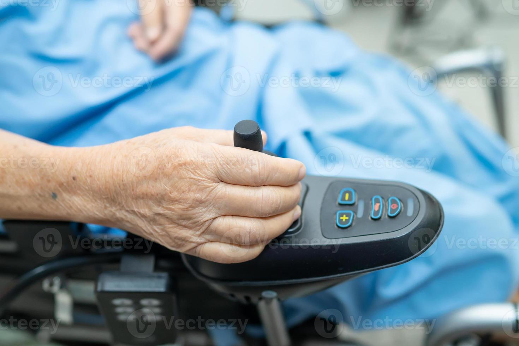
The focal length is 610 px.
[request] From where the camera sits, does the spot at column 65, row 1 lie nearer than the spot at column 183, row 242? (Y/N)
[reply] N.
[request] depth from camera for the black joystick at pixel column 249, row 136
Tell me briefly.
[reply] 31.5 cm.
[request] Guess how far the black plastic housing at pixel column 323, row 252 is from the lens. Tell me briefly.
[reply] Looks like 33.1 cm.
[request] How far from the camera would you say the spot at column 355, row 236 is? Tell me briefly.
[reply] Roughly 33.0 cm.
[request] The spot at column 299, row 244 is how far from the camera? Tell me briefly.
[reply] I'd say 33.4 cm.
